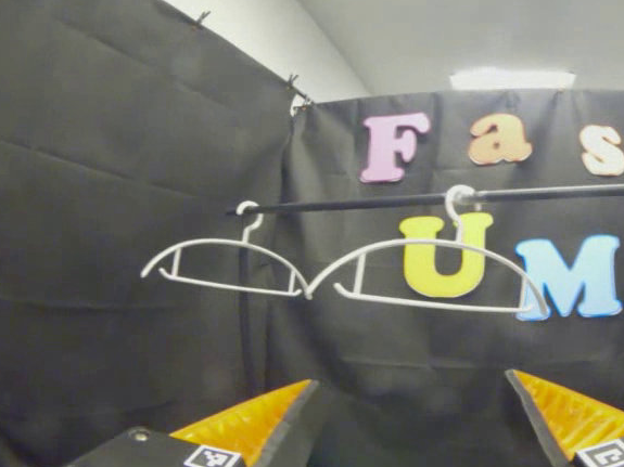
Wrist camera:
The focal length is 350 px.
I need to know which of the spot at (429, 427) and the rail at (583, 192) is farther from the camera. The spot at (429, 427)
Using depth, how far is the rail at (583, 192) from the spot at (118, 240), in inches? ~45.2 inches
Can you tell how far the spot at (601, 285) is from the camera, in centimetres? ~82.9 centimetres
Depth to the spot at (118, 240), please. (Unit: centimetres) ~95.4 centimetres
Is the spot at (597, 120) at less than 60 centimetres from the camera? No
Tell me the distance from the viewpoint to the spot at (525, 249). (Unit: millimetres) ~985 millimetres
